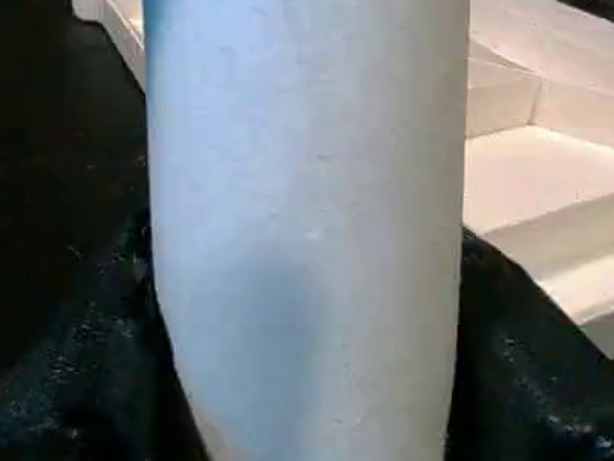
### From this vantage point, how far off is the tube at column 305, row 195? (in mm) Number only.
64

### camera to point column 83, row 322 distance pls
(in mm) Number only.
69

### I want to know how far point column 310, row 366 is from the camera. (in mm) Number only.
68

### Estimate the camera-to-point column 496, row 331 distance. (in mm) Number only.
78

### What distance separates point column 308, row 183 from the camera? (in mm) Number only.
63

